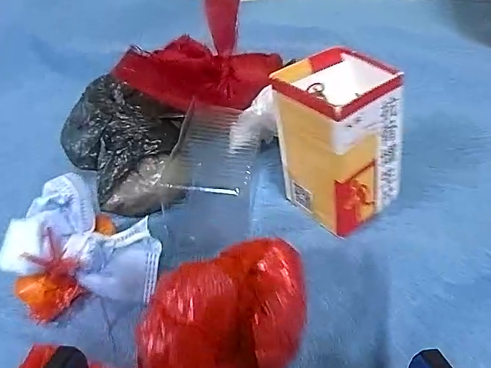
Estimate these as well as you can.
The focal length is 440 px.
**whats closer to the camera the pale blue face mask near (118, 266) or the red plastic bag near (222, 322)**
The red plastic bag

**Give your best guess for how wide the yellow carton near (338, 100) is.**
Approx. 6.4 cm

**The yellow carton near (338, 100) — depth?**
Approx. 18.0 cm

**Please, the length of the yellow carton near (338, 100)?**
Approx. 9.6 cm

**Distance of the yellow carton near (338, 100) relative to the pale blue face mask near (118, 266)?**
Approx. 12.8 cm

